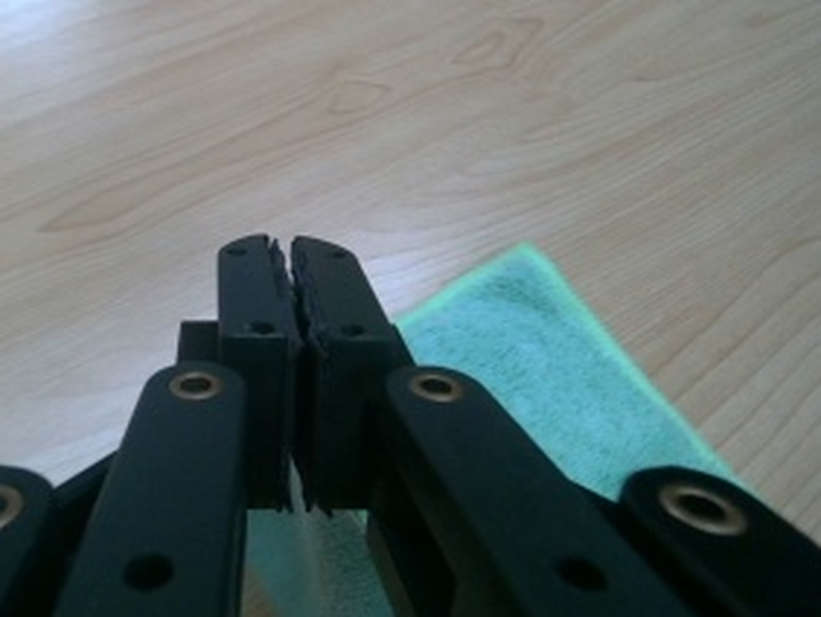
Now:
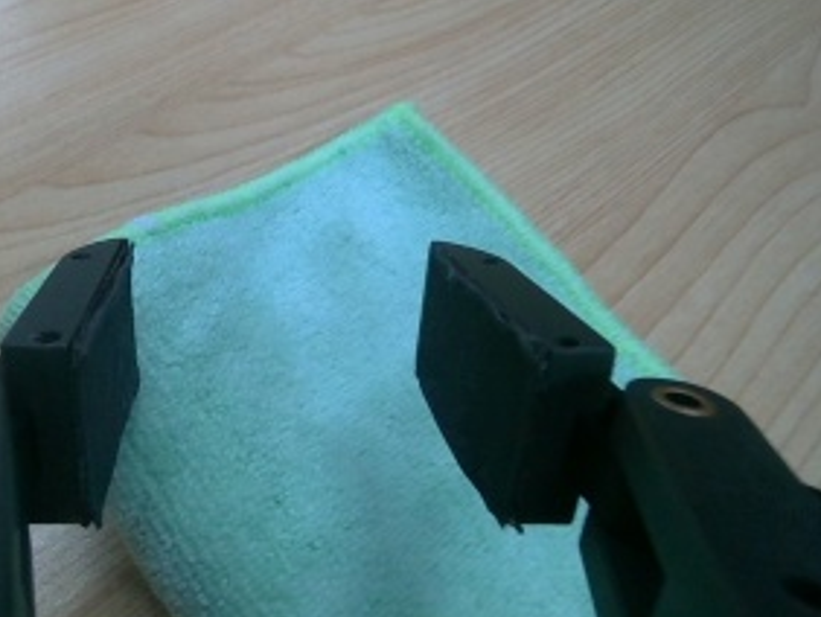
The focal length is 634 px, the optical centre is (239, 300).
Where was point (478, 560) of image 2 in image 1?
hidden
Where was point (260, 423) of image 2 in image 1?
hidden
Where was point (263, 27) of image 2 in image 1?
[442, 150]
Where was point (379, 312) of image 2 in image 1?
[530, 375]
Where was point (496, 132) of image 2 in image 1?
[612, 244]
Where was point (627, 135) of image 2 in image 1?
[711, 253]
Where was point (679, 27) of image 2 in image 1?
[759, 166]
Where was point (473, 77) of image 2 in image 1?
[596, 199]
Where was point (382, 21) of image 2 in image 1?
[529, 150]
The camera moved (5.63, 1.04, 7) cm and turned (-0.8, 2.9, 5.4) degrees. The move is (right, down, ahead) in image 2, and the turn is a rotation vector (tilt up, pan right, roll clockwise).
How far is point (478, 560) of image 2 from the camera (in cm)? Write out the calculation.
Match in image 1: hidden, so can't triangulate
Estimated depth: about 11.4 cm
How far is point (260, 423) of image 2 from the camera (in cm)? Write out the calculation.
Match in image 1: hidden, so can't triangulate
Estimated depth: about 11.9 cm
